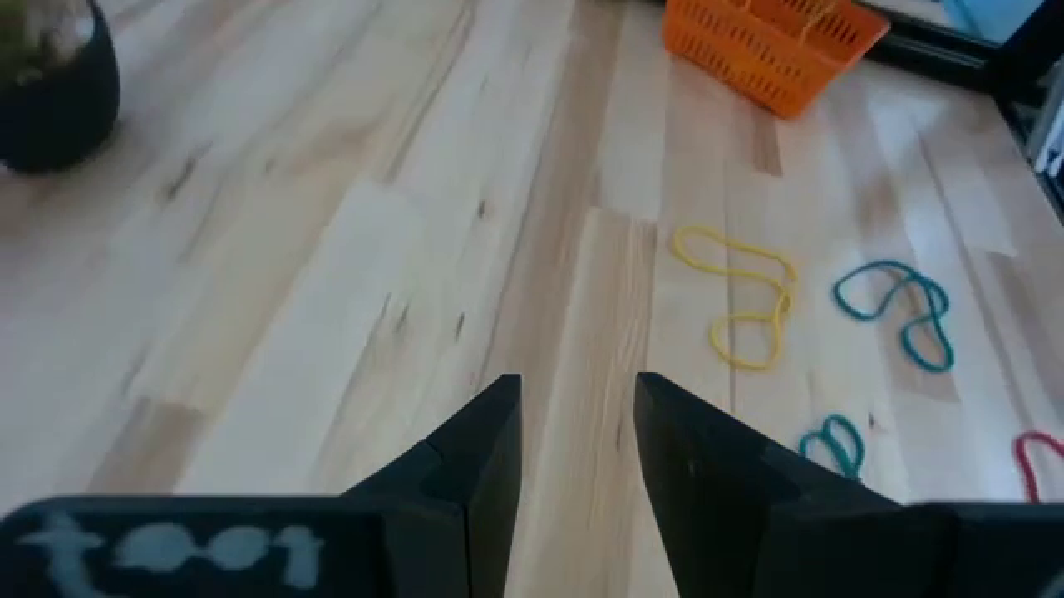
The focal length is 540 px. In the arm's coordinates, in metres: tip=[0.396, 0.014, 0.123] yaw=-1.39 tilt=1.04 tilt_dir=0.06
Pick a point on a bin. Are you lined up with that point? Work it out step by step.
Bin: pixel (768, 45)
Where the gripper would land if lowered vertically: (497, 556)
Gap right in the picture ≈ 0.175 m
Gap up in the picture ≈ 0.338 m
Picture right, in the arm's axes = (cos(yaw), sin(yaw)) = (cos(-1.39), sin(-1.39)) = (0.180, -0.984)
Picture up, in the arm's axes = (-sin(yaw), cos(yaw)) = (0.984, 0.180)
Move = gap right × picture right + gap up × picture up = 0.175 × (0.180, -0.984) + 0.338 × (0.984, 0.180) = (0.364, -0.111) m
Goal = tip + move = (0.396, 0.014) + (0.364, -0.111) = (0.760, -0.097) m
Distance to move = √(0.364² + (-0.111)²) = 0.381 m
Lined up (within 0.02 m)? 0.381 ≥ 0.02, so no
